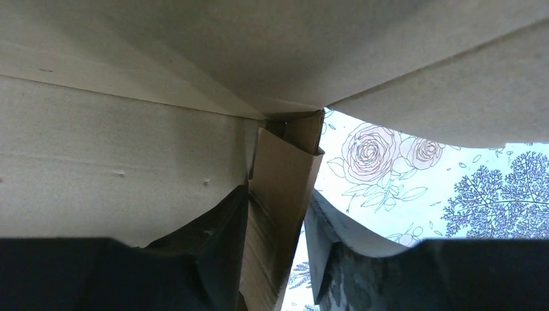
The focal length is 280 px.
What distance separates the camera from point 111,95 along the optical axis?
0.13 metres

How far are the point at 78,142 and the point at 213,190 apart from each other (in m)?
0.07

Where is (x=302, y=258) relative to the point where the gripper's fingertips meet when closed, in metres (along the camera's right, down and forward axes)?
(0.017, 0.047, 0.033)

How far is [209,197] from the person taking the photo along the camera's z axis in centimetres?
15.3

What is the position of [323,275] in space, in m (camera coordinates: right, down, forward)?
(0.015, 0.038, 0.090)

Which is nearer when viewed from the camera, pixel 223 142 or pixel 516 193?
pixel 223 142

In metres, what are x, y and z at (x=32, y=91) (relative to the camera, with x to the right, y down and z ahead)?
(-0.104, -0.029, 0.118)

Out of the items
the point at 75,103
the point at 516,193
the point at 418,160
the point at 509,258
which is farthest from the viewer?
the point at 516,193

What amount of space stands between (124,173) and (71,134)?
0.093ft

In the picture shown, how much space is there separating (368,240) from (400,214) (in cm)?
12.8

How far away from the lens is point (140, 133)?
5.26 inches

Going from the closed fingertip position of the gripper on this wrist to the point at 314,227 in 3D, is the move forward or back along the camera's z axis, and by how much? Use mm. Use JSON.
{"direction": "back", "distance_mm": 39}

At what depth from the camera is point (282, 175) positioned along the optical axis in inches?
5.12

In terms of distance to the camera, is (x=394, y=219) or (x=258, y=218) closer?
(x=258, y=218)

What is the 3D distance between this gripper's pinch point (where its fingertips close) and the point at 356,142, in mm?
57

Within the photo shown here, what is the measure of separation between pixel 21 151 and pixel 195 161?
0.247ft

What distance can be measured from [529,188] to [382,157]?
14.2 cm

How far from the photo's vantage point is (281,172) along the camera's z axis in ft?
0.43

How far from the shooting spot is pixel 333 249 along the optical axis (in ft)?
0.25

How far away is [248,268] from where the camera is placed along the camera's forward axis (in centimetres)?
15.6

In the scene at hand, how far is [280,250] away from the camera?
0.430 feet

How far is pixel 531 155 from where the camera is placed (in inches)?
8.10

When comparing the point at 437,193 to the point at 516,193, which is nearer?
the point at 437,193

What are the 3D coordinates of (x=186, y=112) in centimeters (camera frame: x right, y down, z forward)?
(-4.4, -2.3, 13.6)

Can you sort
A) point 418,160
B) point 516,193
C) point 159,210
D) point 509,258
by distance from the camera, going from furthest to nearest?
point 516,193, point 418,160, point 159,210, point 509,258

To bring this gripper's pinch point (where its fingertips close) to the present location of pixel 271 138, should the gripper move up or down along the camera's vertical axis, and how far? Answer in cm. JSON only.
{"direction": "up", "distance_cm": 2.8}
